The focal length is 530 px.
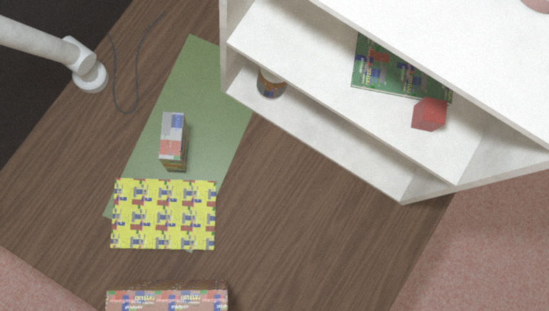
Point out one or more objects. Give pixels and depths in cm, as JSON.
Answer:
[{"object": "book", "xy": [164, 214], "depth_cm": 111.5}, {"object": "block", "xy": [429, 114], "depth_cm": 84.1}, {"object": "box", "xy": [174, 142], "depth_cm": 98.4}]

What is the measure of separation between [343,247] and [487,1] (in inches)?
26.08

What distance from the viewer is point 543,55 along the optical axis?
61.7 cm

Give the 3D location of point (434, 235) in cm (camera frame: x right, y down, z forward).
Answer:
(62.3, 31.1, 205.0)

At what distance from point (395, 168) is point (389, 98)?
12.54 inches

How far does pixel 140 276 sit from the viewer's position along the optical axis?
3.618 feet

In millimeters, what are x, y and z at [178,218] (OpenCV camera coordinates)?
(-204, 132, 1117)

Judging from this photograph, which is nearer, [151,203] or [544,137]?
[544,137]

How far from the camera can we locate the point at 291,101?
3.892 feet

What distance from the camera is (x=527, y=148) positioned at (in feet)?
2.313

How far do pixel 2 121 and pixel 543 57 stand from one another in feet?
3.952

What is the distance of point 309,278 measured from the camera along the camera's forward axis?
3.723 ft

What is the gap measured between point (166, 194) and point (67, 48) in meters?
0.356

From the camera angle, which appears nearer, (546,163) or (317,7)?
(546,163)

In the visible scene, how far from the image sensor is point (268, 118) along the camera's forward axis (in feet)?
3.853

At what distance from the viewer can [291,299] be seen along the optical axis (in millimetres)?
1124

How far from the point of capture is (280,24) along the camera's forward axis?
90.4 centimetres

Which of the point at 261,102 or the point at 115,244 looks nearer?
the point at 115,244
